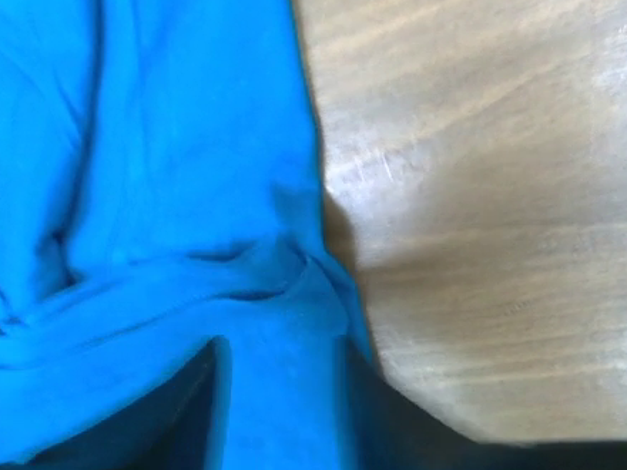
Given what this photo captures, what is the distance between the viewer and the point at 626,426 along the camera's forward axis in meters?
0.15

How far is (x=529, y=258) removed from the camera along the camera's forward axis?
0.16 metres

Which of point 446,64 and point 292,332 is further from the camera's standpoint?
point 292,332

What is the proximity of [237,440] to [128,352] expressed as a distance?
51 mm

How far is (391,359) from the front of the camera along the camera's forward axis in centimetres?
17.5

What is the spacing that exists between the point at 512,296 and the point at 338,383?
0.06 m

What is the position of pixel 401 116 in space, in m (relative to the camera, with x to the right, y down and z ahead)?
(0.025, -0.033, 0.161)

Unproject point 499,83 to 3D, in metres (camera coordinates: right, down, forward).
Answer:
(0.049, -0.040, 0.151)

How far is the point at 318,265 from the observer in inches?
6.72

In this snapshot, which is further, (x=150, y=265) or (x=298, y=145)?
(x=150, y=265)

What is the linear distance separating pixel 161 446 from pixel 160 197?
0.12m

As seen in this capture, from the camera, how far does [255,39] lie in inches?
6.70

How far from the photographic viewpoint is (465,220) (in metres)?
0.16

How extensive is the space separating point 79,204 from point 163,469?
5.57 inches

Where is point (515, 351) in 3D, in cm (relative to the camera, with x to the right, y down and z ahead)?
(5.9, 3.4, 16.1)

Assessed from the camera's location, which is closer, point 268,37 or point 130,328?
point 268,37

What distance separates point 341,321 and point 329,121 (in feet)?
0.20

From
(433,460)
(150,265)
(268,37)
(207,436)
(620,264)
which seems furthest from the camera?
(150,265)

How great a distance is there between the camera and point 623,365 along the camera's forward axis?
0.15m

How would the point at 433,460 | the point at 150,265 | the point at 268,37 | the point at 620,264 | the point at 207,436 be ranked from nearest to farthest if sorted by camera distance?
1. the point at 433,460
2. the point at 207,436
3. the point at 620,264
4. the point at 268,37
5. the point at 150,265

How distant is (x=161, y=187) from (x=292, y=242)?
5.2 centimetres

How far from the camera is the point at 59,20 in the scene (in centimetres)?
19.0

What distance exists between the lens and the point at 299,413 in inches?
7.39
